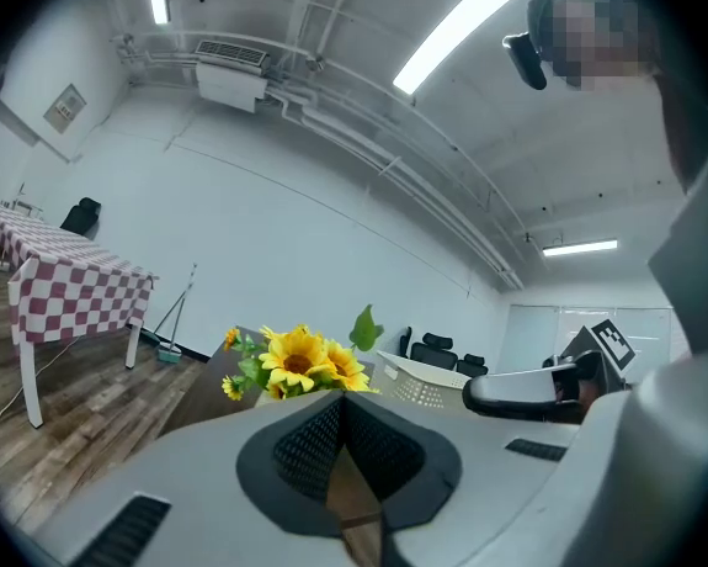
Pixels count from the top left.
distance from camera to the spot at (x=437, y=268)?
~2.77 m
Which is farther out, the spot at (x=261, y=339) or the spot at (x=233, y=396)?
the spot at (x=261, y=339)
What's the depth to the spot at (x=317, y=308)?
~2.00 m
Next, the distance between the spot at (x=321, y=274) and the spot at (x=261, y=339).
~1.39 m
